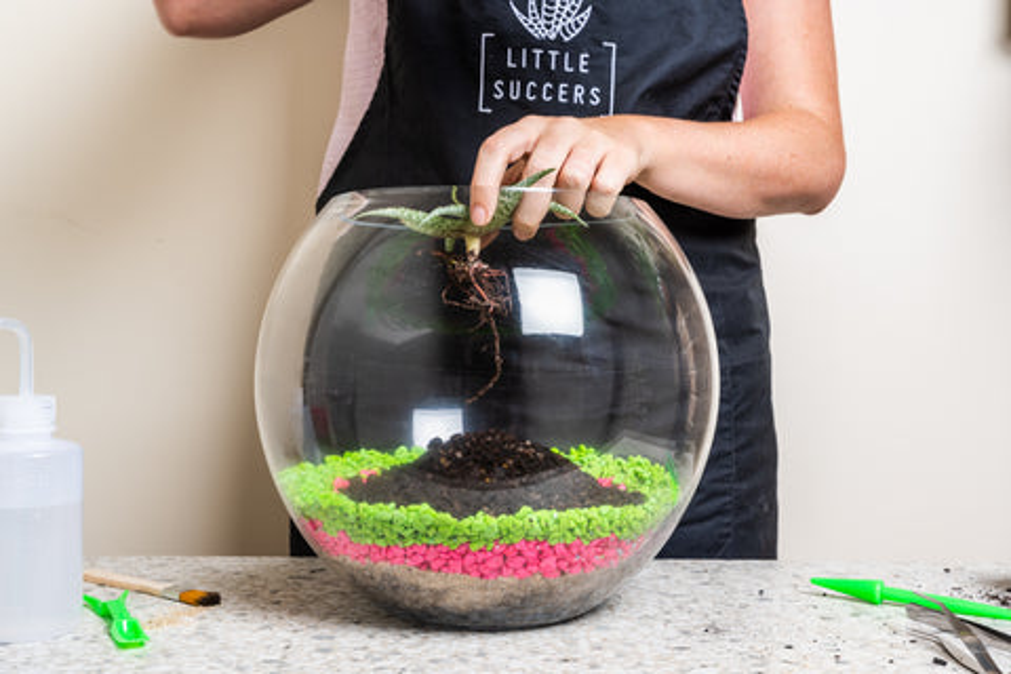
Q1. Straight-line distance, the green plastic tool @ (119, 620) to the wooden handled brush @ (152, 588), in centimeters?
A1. 9.8 centimeters

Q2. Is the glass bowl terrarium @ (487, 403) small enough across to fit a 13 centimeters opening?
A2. no

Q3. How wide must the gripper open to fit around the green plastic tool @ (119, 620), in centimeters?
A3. 1.7 centimeters

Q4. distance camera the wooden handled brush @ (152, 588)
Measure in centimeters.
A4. 111.8 centimeters

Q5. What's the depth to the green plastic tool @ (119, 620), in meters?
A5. 1.020 meters

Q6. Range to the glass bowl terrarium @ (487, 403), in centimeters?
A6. 96.1 centimeters

